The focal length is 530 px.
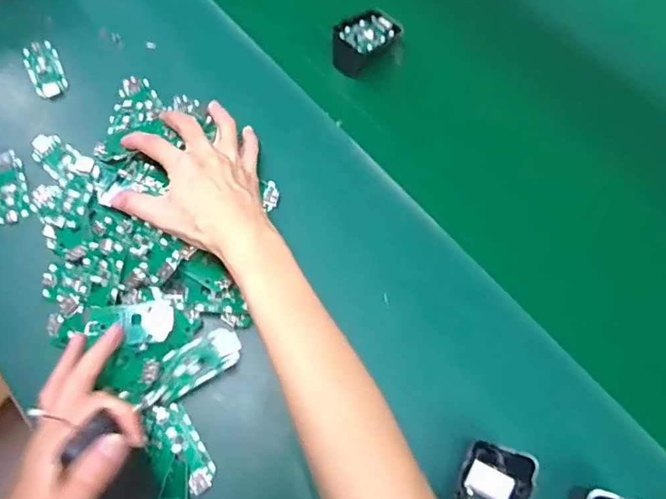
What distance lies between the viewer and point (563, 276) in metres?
0.815

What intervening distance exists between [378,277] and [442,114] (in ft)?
1.803

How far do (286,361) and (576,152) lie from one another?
25.95 inches

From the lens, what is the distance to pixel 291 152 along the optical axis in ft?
1.521

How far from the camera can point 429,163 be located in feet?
3.045

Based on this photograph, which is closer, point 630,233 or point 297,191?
point 297,191

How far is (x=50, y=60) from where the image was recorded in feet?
1.568

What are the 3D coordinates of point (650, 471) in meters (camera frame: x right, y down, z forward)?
(0.220, 0.155, 0.411)

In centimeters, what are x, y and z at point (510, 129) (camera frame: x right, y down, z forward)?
(27.2, -18.9, 86.2)

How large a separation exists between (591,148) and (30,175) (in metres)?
0.733

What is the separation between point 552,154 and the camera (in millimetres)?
838

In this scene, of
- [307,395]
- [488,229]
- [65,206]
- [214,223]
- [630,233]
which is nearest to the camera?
[307,395]

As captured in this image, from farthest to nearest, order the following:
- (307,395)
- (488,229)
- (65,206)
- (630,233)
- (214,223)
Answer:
1. (488,229)
2. (630,233)
3. (65,206)
4. (214,223)
5. (307,395)

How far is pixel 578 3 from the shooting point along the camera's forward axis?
2.604ft

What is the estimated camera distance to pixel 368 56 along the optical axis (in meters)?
0.490

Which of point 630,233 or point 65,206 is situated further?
point 630,233

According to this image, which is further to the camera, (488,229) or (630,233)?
(488,229)

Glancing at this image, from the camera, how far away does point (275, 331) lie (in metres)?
0.330

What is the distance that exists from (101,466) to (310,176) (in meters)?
0.272

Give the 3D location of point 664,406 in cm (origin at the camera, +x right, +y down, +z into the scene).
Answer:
(38.9, 18.5, 69.5)

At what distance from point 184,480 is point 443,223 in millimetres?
657

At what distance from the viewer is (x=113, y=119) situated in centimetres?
45.9

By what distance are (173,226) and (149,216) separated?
0.095 feet
